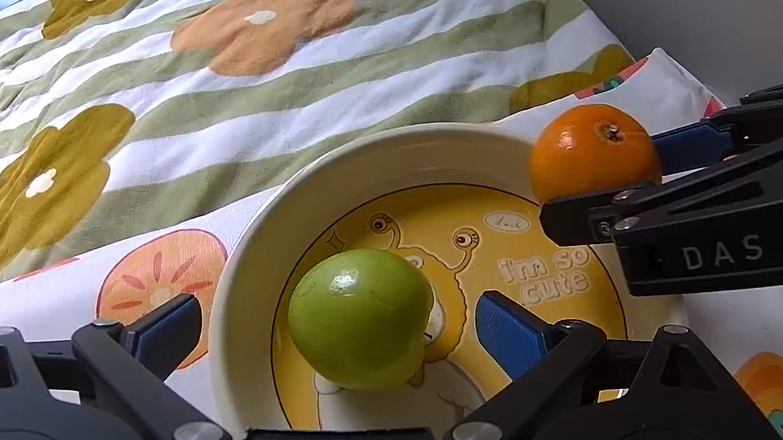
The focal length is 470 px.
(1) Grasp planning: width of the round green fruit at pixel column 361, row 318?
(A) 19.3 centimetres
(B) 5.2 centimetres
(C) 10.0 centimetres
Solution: B
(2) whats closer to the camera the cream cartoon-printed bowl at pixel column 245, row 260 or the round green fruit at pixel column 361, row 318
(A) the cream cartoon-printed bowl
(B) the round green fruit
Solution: B
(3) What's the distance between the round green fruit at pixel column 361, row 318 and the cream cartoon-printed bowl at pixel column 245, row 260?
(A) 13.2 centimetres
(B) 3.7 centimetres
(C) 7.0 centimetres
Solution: C
